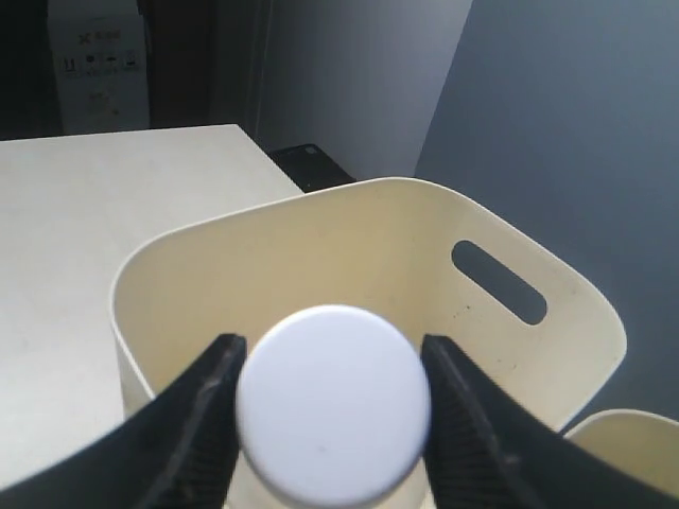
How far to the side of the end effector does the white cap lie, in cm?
Looks like 0.1 cm to the left.
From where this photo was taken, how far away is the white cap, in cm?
9.2 cm or so.
